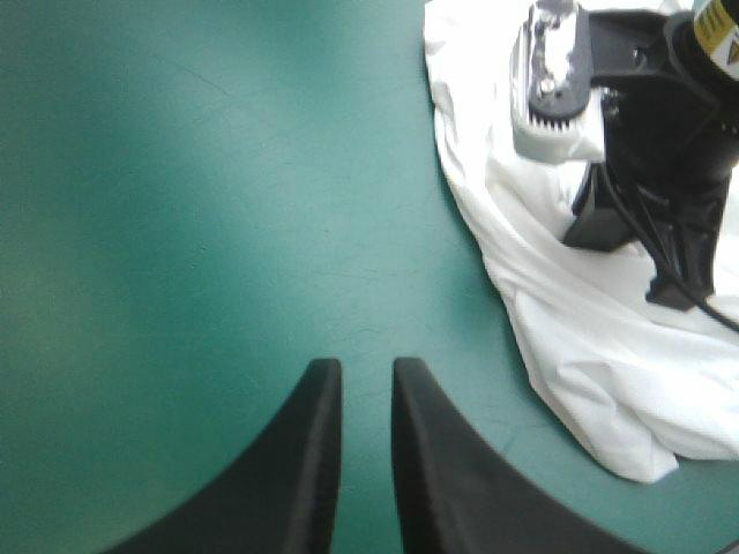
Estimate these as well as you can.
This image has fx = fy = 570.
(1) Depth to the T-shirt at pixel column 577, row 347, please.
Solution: Approx. 0.355 meters
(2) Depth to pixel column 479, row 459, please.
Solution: Approx. 0.079 meters
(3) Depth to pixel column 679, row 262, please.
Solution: Approx. 0.289 meters
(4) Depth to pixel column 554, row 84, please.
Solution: Approx. 0.238 meters
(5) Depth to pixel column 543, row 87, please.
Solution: Approx. 0.238 meters
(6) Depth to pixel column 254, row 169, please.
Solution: Approx. 0.423 meters
